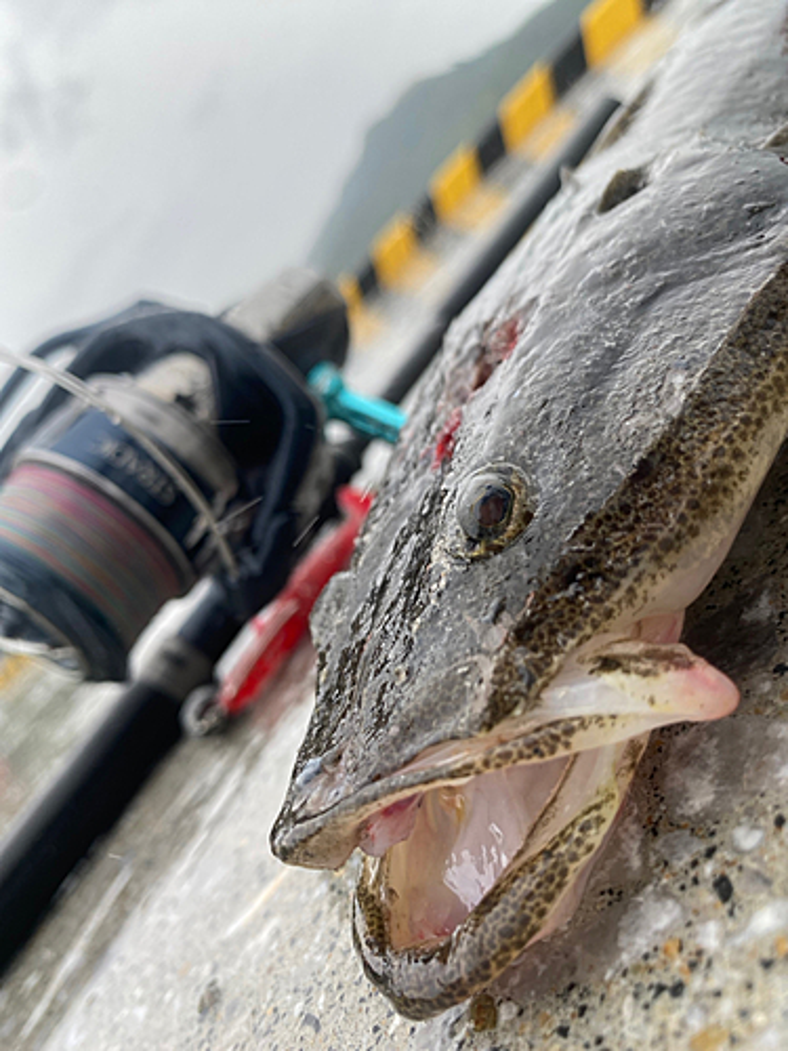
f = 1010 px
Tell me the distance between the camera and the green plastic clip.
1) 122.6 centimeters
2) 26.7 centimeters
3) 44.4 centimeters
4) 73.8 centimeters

2)

